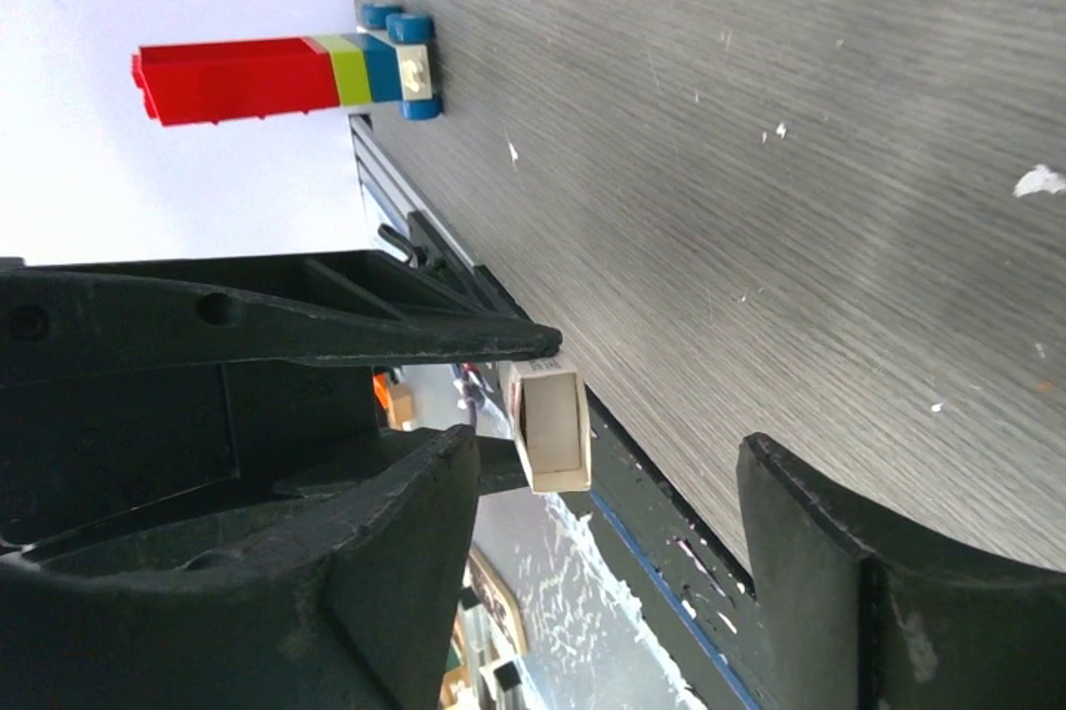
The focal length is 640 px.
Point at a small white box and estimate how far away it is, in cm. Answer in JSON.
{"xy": [547, 398], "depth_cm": 15.2}
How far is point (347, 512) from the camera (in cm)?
9.1
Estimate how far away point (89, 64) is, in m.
0.54
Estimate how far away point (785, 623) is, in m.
0.11
